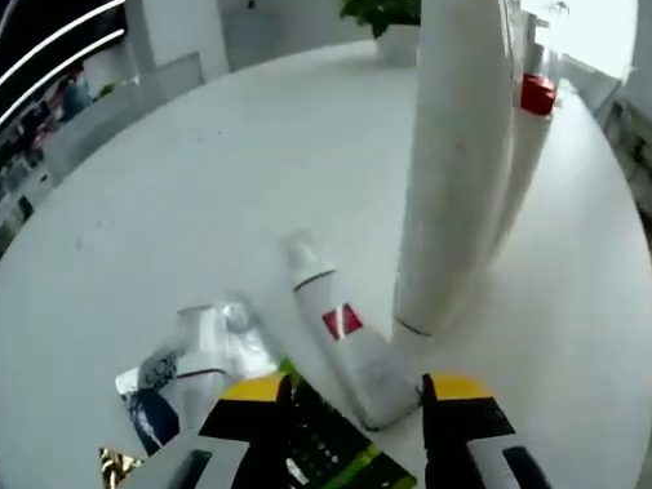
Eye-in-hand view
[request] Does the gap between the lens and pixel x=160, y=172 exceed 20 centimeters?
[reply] yep
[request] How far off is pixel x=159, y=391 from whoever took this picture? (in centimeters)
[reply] 12.9
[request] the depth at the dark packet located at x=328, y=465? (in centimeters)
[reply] 9.8
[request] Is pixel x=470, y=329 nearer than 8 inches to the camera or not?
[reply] yep
